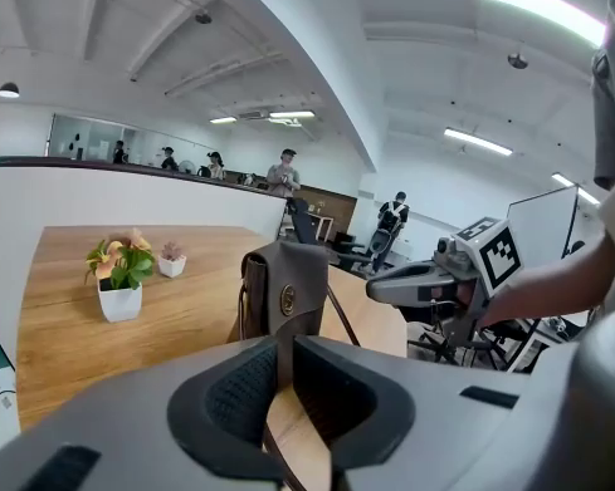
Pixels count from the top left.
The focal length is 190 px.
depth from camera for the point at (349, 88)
1.90 m

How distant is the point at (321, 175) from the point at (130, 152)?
5.58 m

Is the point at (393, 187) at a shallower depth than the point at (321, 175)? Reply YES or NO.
YES

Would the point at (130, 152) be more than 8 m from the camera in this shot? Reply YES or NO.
NO

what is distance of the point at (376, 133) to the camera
3.30 m

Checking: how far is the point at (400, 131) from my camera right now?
3.87 m

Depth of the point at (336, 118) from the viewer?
2.27 m

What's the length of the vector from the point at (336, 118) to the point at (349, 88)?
0.44 m

